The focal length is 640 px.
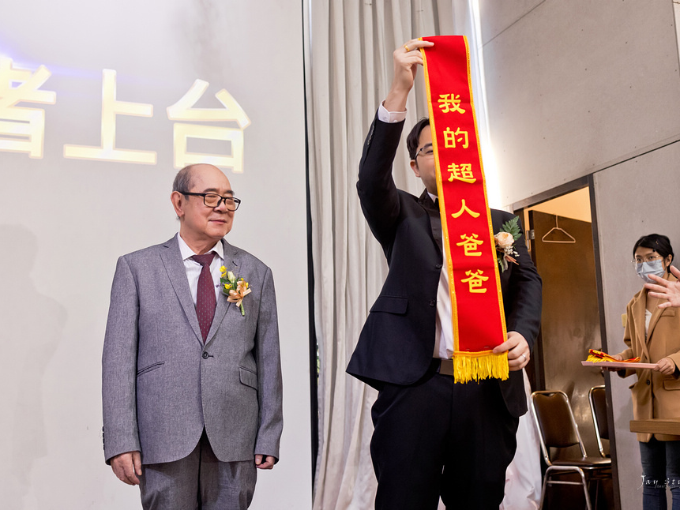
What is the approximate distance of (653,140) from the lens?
3645 mm

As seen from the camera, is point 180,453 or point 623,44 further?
point 623,44

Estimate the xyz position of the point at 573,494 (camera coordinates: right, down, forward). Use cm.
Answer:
(166, 170, 451)

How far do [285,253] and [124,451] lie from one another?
210cm

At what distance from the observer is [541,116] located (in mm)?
4539

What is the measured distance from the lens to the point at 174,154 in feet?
12.1

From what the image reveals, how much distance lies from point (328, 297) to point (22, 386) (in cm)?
189

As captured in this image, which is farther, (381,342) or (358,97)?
(358,97)

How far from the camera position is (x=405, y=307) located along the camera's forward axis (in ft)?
5.87

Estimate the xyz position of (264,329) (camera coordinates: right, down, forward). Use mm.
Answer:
(-265, 264, 2245)

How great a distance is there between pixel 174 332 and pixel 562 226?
3.86 metres

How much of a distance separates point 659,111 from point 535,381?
2.19m

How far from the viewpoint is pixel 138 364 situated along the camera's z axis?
6.72 feet

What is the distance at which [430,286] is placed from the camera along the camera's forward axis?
1795 millimetres

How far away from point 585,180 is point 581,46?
0.89 meters

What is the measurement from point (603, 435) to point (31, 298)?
3.80 m

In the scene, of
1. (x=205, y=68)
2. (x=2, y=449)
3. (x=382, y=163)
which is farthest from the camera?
(x=205, y=68)

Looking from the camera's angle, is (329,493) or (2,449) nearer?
(2,449)

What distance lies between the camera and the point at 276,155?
3929 millimetres

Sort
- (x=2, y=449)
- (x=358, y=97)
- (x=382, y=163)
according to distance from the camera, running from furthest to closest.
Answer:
(x=358, y=97)
(x=2, y=449)
(x=382, y=163)

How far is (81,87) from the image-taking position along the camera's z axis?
3.54 meters

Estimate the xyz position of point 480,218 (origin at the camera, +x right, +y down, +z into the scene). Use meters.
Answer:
(0.40, -0.10, 1.81)

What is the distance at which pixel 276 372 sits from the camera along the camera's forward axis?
2198 millimetres
